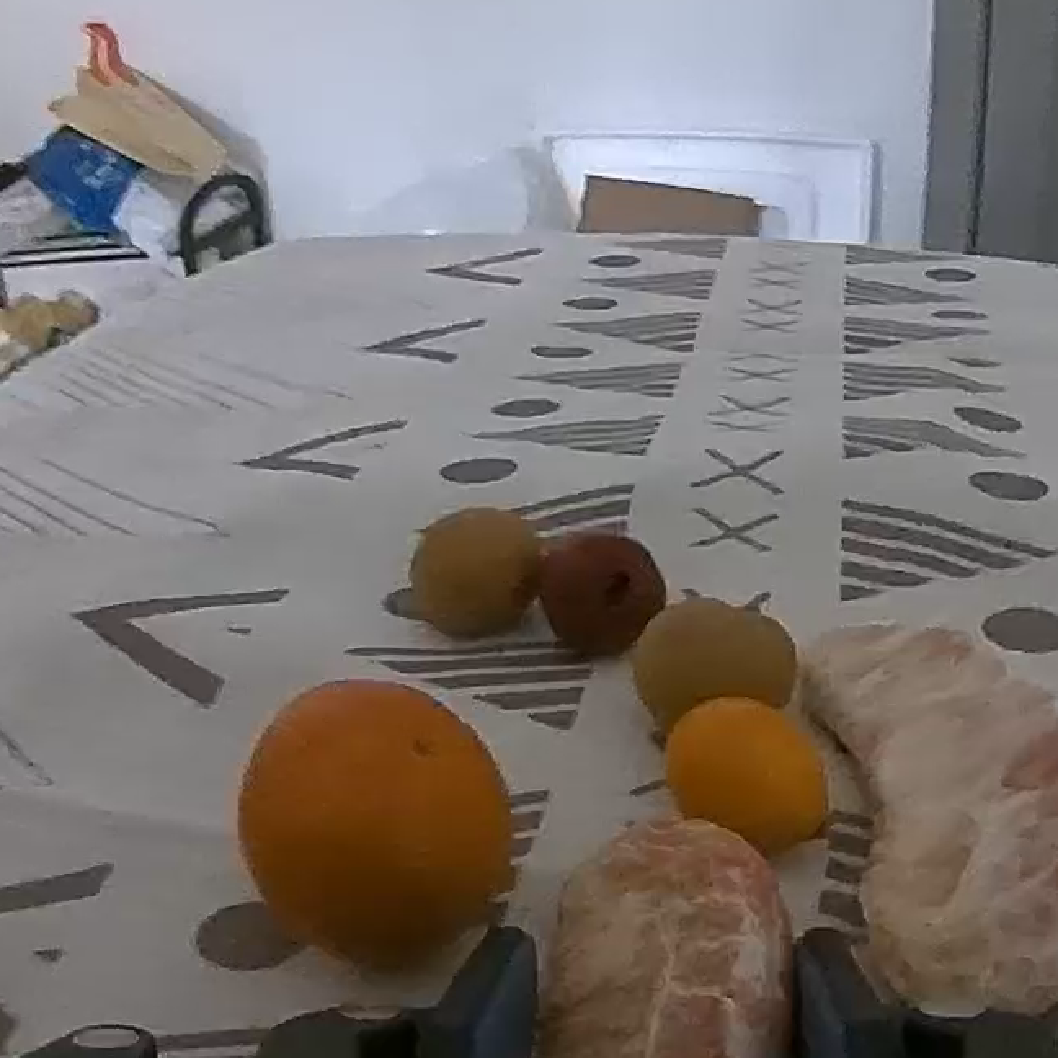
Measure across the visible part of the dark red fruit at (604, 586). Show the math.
Real span ≈ 2.4 cm
Edges: (545, 616), (655, 561)
Span in pixels = √((655 - 545)² + (616 - 561)²) = 123 px
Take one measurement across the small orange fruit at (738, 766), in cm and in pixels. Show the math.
Real span ≈ 2.9 cm
Edges: (670, 733), (830, 811)
Span in pixels = √((830 - 670)² + (811 - 733)²) = 178 px
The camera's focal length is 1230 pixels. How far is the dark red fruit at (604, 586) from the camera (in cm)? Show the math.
Distance from the camera = focal length × real span / span in pixels = 1230 × 2.4 / 123 = 24.0 cm
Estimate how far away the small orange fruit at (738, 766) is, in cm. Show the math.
Distance from the camera = focal length × real span / span in pixels = 1230 × 2.9 / 178 = 20.0 cm
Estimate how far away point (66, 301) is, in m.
1.69
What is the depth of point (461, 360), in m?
0.37
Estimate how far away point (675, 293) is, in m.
0.43
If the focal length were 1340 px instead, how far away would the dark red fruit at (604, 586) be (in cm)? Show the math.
Distance from the camera = focal length × real span / span in pixels = 1340 × 2.4 / 123 = 26.1 cm
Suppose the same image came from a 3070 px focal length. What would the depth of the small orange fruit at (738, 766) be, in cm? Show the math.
Distance from the camera = focal length × real span / span in pixels = 3070 × 2.9 / 178 = 50.0 cm
